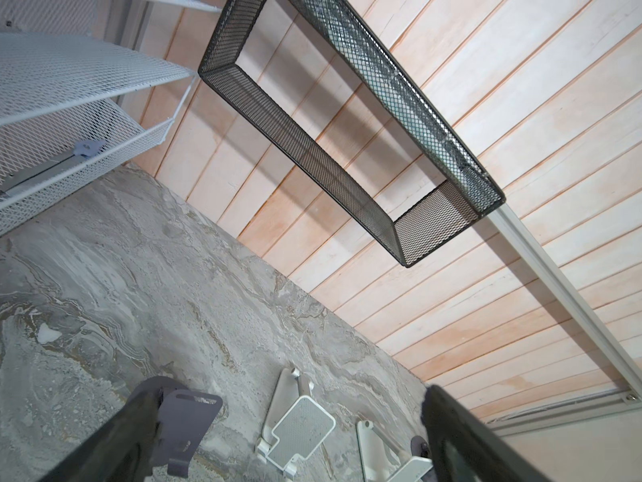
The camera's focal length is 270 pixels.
**Compare the depth of the spot at x=406, y=416 and the spot at x=7, y=305. Which is farther? Format: JSON**
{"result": "spot at x=406, y=416"}

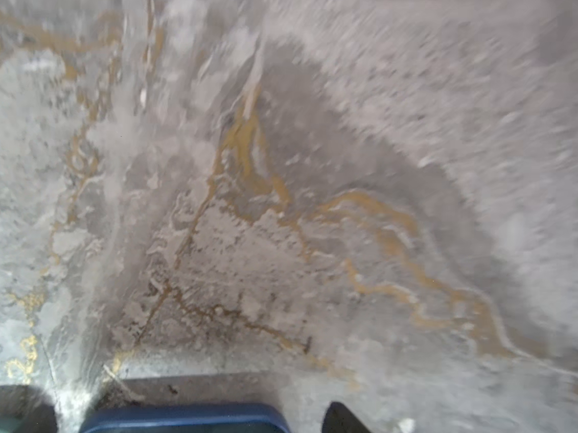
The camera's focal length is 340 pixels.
**Compare the depth of the spot at x=92, y=390 and the spot at x=394, y=317. Which is farther? Format: JSON**
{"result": "spot at x=394, y=317"}

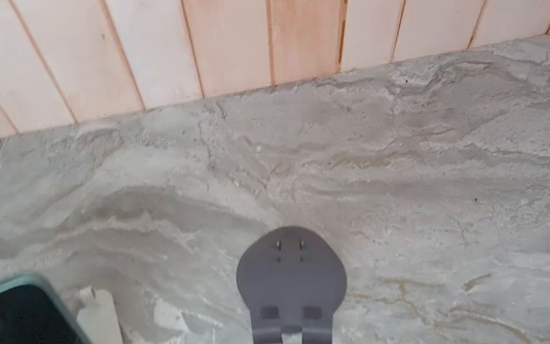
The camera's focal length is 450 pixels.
**Compare the depth of the spot at x=549, y=185 and the spot at x=69, y=324. Which is farther? Format: JSON**
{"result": "spot at x=549, y=185"}

